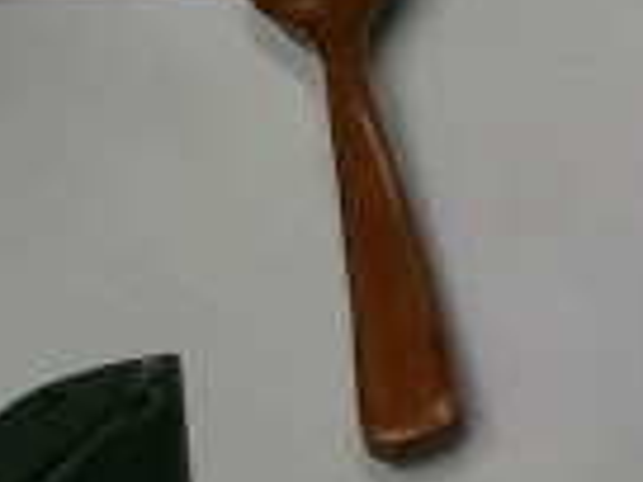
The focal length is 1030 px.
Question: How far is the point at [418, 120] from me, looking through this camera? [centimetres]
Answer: 21.7 centimetres

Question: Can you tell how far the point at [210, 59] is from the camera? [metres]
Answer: 0.263 metres

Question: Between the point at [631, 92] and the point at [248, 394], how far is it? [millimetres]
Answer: 93 millimetres

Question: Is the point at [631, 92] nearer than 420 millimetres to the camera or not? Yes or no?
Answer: yes

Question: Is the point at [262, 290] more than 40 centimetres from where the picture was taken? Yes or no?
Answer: no

